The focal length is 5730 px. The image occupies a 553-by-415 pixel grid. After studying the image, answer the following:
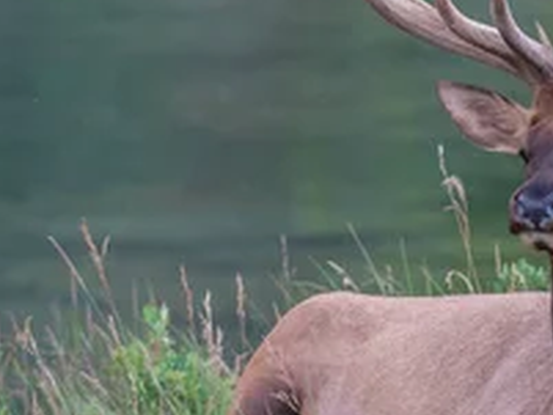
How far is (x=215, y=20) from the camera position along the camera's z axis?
38.8 m

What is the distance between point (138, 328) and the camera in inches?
784

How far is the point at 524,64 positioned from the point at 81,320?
10448 mm

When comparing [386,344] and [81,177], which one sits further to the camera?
[81,177]

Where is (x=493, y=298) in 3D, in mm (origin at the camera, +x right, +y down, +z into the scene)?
(516, 216, 13604)

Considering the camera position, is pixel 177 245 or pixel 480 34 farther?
pixel 177 245

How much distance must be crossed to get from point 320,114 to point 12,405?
51.5 feet

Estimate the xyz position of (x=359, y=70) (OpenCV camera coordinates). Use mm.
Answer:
(518, -863, 35960)

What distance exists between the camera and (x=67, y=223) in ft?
87.8

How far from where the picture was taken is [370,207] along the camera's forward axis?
27220 mm

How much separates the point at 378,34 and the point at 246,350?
21760 mm

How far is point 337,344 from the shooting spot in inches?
549

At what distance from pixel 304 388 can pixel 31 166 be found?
52.5 feet

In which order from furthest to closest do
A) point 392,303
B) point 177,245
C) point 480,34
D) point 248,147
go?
1. point 248,147
2. point 177,245
3. point 392,303
4. point 480,34

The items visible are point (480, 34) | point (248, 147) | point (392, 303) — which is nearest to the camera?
point (480, 34)

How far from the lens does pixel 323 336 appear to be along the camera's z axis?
14.0m

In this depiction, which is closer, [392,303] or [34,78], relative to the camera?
[392,303]

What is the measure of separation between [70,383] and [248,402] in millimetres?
1593

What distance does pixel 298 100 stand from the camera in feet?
110

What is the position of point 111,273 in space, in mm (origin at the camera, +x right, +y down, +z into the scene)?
(-691, 276, 23975)

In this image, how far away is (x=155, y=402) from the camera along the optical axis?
49.1ft

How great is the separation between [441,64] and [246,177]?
7516 millimetres

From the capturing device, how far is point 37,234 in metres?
26.3
